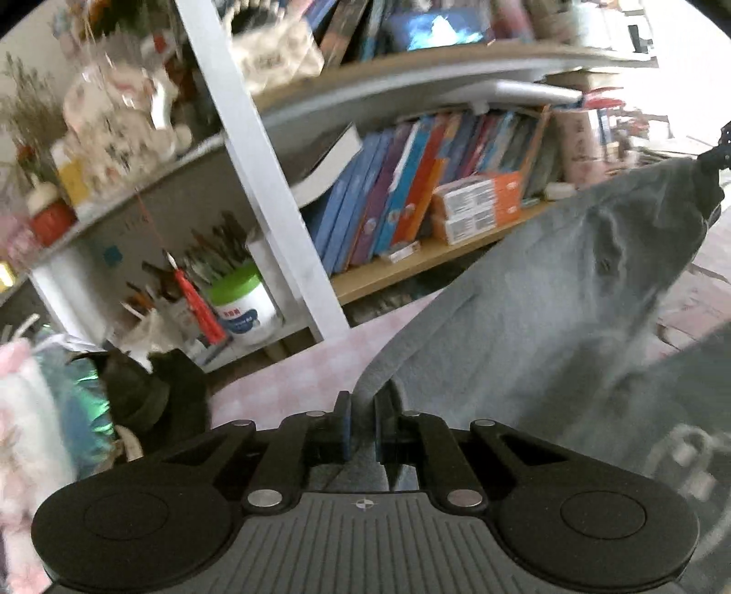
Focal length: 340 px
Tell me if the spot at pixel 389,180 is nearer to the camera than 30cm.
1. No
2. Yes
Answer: 1.
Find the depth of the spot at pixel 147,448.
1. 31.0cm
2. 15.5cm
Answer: 1.
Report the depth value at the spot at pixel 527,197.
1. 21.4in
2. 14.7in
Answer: 1.
